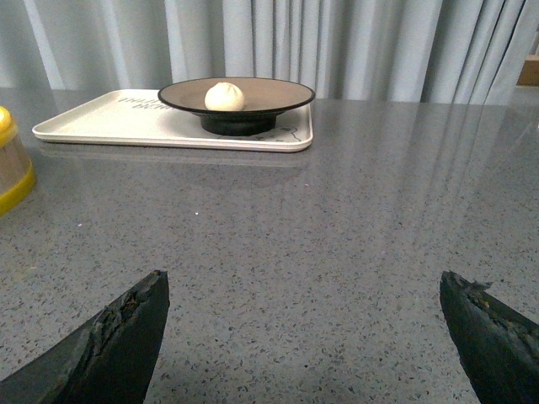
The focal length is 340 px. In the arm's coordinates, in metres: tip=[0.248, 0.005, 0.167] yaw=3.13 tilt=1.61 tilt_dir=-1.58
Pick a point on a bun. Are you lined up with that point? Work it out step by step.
Bun: pixel (225, 96)
Going straight down, the gripper lands: below the picture
Gap right in the picture: about -0.071 m
Gap up in the picture: about 0.397 m
Picture right, in the arm's axes = (cos(yaw), sin(yaw)) = (cos(3.13), sin(3.13)) = (-1.000, 0.012)
Picture up, in the arm's axes = (-sin(yaw), cos(yaw)) = (-0.012, -1.000)
Move = gap right * picture right + gap up * picture up = -0.071 * (-1.000, 0.012) + 0.397 * (-0.012, -1.000) = (0.066, -0.398) m
Target = tip + move = (0.248, 0.005) + (0.066, -0.398) = (0.314, -0.393) m
Distance to move = sqrt(0.066^2 + (-0.398)^2) = 0.403 m
Lined up (within 0.02 m)? 0.403 >= 0.02, so no
